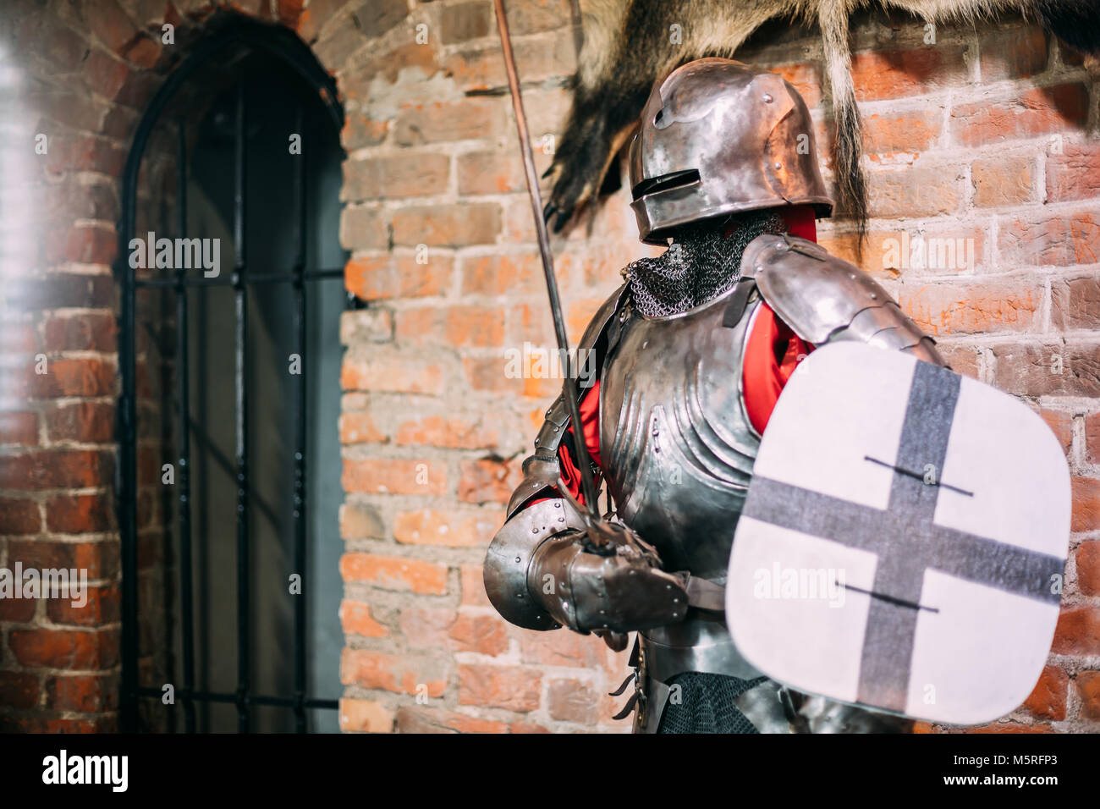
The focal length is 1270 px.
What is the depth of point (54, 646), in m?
2.682
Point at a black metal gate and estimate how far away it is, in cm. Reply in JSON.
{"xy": [241, 395], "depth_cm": 270.6}
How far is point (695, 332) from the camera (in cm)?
180.3
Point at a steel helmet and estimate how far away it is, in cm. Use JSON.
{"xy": [721, 149], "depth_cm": 179.2}
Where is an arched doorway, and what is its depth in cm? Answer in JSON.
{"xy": [231, 388], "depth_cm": 299.7}
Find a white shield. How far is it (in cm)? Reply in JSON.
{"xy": [901, 541], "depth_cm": 162.3}
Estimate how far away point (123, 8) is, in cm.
265.9
